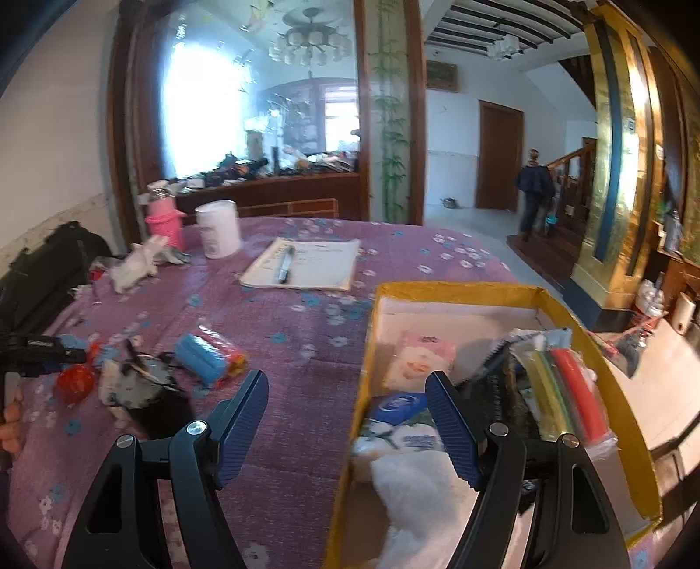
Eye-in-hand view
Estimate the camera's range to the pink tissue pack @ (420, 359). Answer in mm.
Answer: 220
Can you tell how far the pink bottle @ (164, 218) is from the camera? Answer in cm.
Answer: 48.2
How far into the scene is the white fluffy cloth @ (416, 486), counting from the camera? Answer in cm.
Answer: 9.0
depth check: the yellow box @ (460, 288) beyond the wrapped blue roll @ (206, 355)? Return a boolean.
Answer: True
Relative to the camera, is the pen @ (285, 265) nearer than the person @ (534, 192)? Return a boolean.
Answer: True
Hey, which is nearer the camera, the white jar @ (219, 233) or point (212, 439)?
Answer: point (212, 439)
